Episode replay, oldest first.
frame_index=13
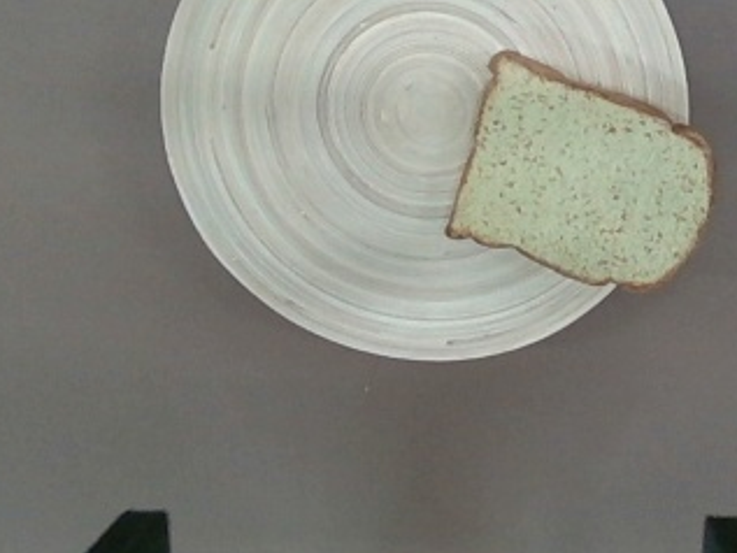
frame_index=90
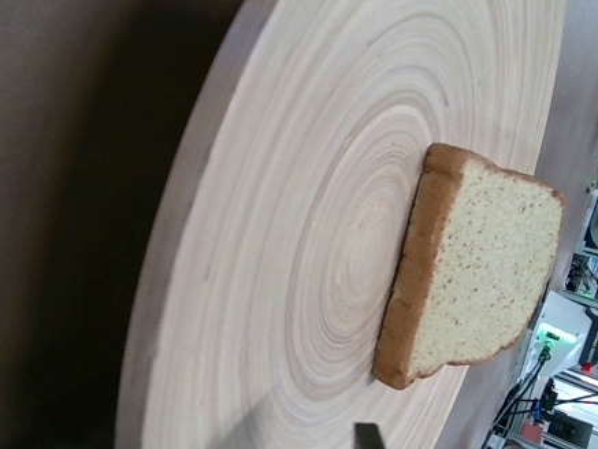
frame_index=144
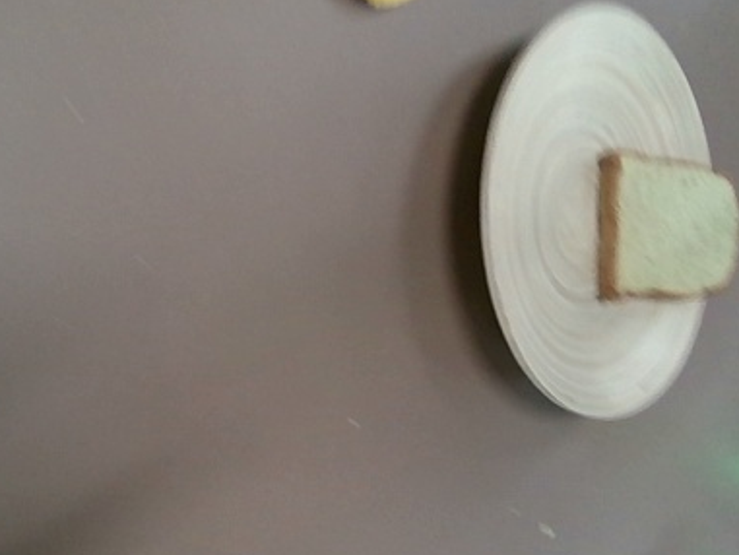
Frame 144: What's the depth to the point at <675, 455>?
Approximately 73.8 centimetres
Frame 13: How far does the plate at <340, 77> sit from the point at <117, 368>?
Approximately 26.1 centimetres
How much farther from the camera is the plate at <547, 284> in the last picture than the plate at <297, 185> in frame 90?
39.4 centimetres
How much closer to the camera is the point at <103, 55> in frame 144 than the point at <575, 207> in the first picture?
17.5 centimetres
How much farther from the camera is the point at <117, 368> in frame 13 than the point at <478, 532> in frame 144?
11.8 centimetres
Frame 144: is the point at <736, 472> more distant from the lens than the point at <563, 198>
Yes
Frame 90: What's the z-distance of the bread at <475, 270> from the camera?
Approximately 26.9 centimetres
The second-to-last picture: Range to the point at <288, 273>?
Approximately 16.4 centimetres
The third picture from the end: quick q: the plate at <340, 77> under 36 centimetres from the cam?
No
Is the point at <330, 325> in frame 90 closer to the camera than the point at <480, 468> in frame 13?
Yes
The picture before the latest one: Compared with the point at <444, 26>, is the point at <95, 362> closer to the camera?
Yes
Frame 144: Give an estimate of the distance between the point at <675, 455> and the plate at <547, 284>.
Approximately 30.3 centimetres
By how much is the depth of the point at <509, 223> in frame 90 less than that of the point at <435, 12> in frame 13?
22.4 centimetres
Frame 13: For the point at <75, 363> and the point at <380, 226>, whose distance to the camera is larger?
The point at <75, 363>
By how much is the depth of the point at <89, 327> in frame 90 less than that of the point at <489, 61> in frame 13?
39.1 centimetres
